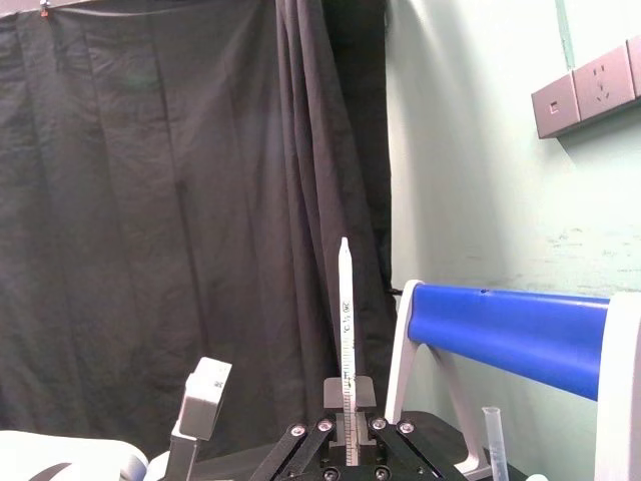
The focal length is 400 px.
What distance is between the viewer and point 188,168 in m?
1.171

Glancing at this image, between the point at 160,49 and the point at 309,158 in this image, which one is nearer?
the point at 309,158

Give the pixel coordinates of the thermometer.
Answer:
[346, 321]

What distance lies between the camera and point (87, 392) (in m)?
1.150

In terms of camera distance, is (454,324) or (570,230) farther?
(570,230)

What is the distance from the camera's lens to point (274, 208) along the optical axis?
1153mm

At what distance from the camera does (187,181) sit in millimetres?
1171

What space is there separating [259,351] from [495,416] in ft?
2.746

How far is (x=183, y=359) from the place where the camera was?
1.161 m

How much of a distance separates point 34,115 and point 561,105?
137.6 centimetres

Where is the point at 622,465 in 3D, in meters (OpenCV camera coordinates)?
(0.181, 0.133, 0.238)

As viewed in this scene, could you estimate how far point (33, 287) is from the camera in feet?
3.780

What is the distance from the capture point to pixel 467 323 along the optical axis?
40.3 cm

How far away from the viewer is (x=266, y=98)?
46.89 inches

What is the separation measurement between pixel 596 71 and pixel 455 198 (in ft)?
1.535

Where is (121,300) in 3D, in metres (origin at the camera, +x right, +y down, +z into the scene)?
(-0.599, 0.157, 1.159)

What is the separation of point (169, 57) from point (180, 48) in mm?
43

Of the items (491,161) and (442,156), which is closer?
(491,161)
